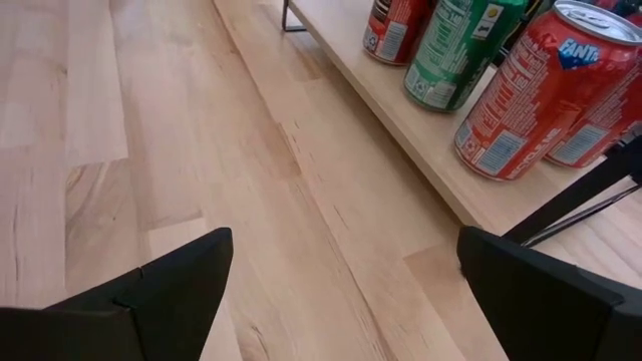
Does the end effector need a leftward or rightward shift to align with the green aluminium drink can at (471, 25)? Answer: Right
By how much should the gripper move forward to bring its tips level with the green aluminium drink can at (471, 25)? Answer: 180 millimeters
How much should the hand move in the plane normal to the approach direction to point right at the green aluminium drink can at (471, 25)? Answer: Right 107 millimeters; up 82 millimeters
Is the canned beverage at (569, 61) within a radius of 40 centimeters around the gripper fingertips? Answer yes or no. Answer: Yes
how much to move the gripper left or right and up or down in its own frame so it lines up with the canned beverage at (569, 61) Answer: Right 137 millimeters; up 56 millimeters
